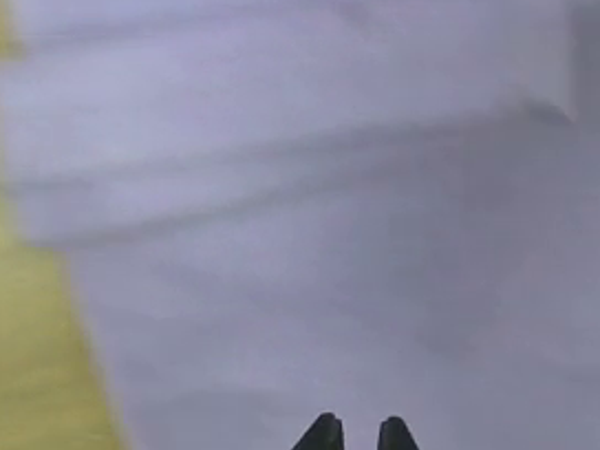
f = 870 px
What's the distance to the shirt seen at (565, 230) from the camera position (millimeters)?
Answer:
219
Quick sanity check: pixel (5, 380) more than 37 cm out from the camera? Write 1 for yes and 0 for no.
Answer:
0
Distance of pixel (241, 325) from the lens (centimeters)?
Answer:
21.5
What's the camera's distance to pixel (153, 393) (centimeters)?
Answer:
21.4
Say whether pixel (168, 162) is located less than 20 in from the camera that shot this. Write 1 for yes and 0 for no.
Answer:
1
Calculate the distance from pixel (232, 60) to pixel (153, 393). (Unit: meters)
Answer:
0.082
